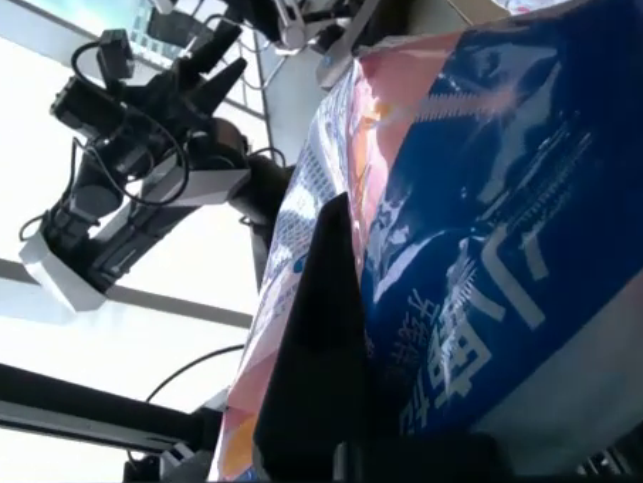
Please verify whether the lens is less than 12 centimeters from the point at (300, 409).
Yes

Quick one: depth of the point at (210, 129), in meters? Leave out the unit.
0.573

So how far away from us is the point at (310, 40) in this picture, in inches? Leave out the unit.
86.9

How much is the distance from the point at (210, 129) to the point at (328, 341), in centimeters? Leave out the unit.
53.8

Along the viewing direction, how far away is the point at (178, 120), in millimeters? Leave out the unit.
548

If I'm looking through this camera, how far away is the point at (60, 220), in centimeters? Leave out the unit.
60.4

